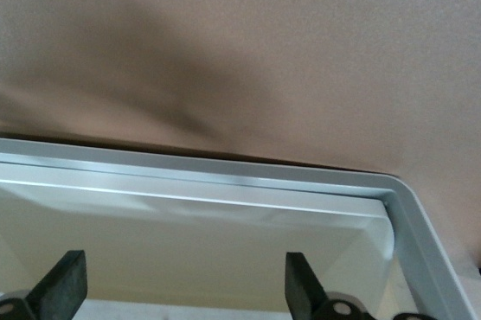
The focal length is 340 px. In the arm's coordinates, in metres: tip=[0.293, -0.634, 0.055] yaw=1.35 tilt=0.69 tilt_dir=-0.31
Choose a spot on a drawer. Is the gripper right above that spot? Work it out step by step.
Drawer: at (188, 183)
Spot straight below the gripper: (194, 205)
Offset right in the image ≈ -0.003 m
Offset up in the image ≈ 0.011 m
Image right, in the arm's axes = (cos(yaw), sin(yaw)) = (cos(1.35), sin(1.35)) = (0.219, 0.976)
Image up, in the arm's axes = (-sin(yaw), cos(yaw)) = (-0.976, 0.219)
Move = offset right · image right + offset up · image up = -0.003 · (0.219, 0.976) + 0.011 · (-0.976, 0.219) = (-0.011, -0.001) m
Goal = tip + move = (0.293, -0.634) + (-0.011, -0.001) = (0.282, -0.635) m
Length of the move = √((-0.011)² + (-0.001)²) = 0.011 m
Lined up (within 0.02 m)? 0.011 < 0.02, so yes
